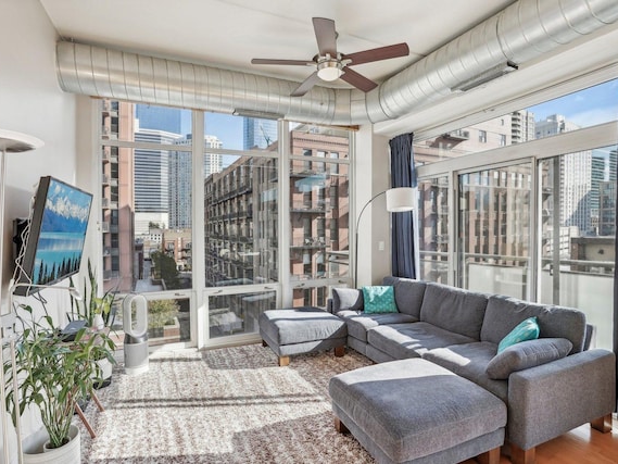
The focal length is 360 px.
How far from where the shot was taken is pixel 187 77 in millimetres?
3527

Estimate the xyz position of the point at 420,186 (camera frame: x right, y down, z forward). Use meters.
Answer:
(1.54, -0.62, 4.90)

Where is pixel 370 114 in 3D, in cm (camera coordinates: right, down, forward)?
(73, -137, 419)

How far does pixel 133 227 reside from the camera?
4.16 m

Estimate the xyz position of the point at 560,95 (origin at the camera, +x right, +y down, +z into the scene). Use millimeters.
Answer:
(2240, -1215, 3156)

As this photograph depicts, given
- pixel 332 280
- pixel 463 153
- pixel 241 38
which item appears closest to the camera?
pixel 241 38

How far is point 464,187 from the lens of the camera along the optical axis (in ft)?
14.1

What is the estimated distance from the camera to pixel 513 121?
12.0ft

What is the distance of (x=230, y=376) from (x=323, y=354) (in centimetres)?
109

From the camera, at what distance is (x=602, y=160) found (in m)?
2.92

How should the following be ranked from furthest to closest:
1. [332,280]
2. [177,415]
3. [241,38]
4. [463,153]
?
1. [332,280]
2. [463,153]
3. [241,38]
4. [177,415]

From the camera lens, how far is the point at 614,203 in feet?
9.32

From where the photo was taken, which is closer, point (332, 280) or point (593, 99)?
point (593, 99)

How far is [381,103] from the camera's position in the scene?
3979 mm

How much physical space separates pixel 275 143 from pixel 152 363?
3.02m

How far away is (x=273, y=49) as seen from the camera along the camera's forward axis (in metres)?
3.58

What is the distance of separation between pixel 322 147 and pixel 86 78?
2854 millimetres

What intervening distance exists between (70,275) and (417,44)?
364 cm

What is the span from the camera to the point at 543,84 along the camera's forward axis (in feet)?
10.6

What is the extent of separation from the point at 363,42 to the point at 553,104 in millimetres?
1840

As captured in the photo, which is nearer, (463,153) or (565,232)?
(565,232)

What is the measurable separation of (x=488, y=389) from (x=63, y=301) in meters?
3.59
